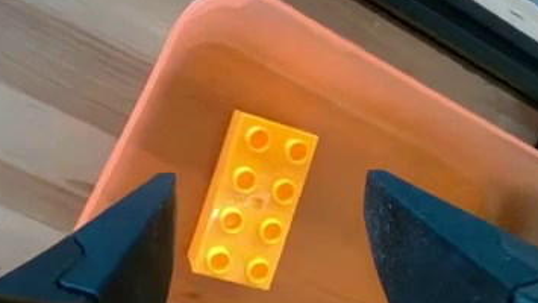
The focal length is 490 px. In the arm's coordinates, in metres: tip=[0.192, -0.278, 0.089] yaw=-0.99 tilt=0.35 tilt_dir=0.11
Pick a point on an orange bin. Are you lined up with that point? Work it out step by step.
Orange bin: at (252, 59)
Going straight down, the gripper lands at: (219, 143)
Error right in the picture: about 0.015 m
Error up in the picture: about 0.033 m
Picture right, in the arm's axes = (cos(yaw), sin(yaw)) = (cos(-0.99), sin(-0.99)) = (0.549, -0.836)
Picture up, in the arm's axes = (-sin(yaw), cos(yaw)) = (0.836, 0.549)
Move = error right * picture right + error up * picture up = 0.015 * (0.549, -0.836) + 0.033 * (0.836, 0.549) = (0.036, 0.006) m
Goal = tip + move = (0.192, -0.278) + (0.036, 0.006) = (0.228, -0.272) m
Length of the move = sqrt(0.036^2 + 0.006^2) = 0.036 m
Lined up (within 0.02 m)? 0.036 >= 0.02, so no
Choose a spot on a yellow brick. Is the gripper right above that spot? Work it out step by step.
Yellow brick: at (269, 150)
Going straight down, the gripper lands at: (219, 143)
Error right in the picture: about 0.018 m
Error up in the picture: about -0.002 m
Picture right, in the arm's axes = (cos(yaw), sin(yaw)) = (cos(-0.99), sin(-0.99)) = (0.549, -0.836)
Picture up, in the arm's axes = (-sin(yaw), cos(yaw)) = (0.836, 0.549)
Move = error right * picture right + error up * picture up = 0.018 * (0.549, -0.836) + (-0.002) * (0.836, 0.549) = (0.008, -0.016) m
Goal = tip + move = (0.192, -0.278) + (0.008, -0.016) = (0.200, -0.294) m
Length of the move = sqrt(0.008^2 + (-0.016)^2) = 0.018 m
Lined up (within 0.02 m)? 0.018 < 0.02, so yes
